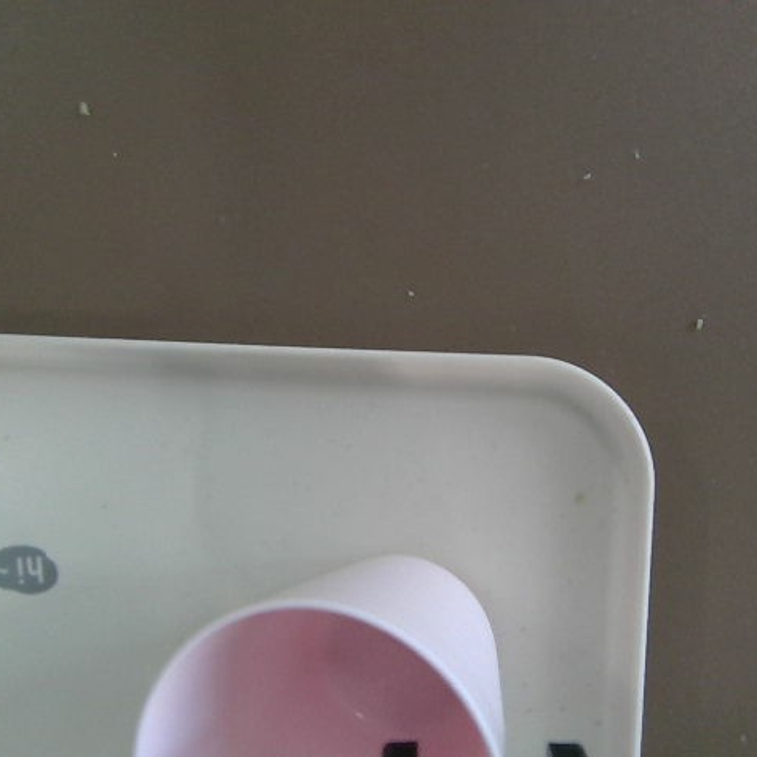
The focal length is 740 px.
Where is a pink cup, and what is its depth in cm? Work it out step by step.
Pixel: (372, 655)
Edge pixels: (171, 661), (495, 661)
Size in the image = 495 − 171 = 324 px
True size ≈ 8.8 cm
Depth = focal length × true size ÷ size in the image = 740 × 8.8 ÷ 324 = 20.1 cm
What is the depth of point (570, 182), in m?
0.216
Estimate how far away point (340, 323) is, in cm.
22.9
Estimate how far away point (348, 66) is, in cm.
22.9
